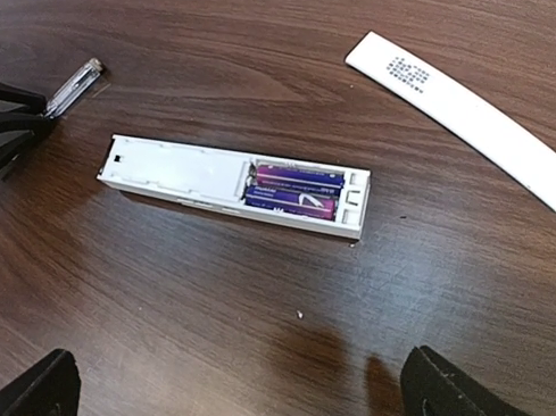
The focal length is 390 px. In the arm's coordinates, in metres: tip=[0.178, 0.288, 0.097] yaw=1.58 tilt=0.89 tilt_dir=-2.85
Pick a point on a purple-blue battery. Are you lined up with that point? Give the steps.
Purple-blue battery: pixel (318, 207)
Spot straight below the gripper: (303, 357)
Error right in the picture ≈ 0.015 m
Error up in the picture ≈ 0.069 m
Picture right, in the arm's axes = (cos(yaw), sin(yaw)) = (cos(1.58), sin(1.58)) = (-0.009, 1.000)
Picture up, in the arm's axes = (-sin(yaw), cos(yaw)) = (-1.000, -0.009)
Move = error right · picture right + error up · picture up = 0.015 · (-0.009, 1.000) + 0.069 · (-1.000, -0.009) = (-0.069, 0.014) m
Target = tip + move = (0.178, 0.288) + (-0.069, 0.014) = (0.109, 0.302) m
Length of the move = √((-0.069)² + 0.014²) = 0.070 m
Lined up (within 0.02 m)? 0.070 ≥ 0.02, so no
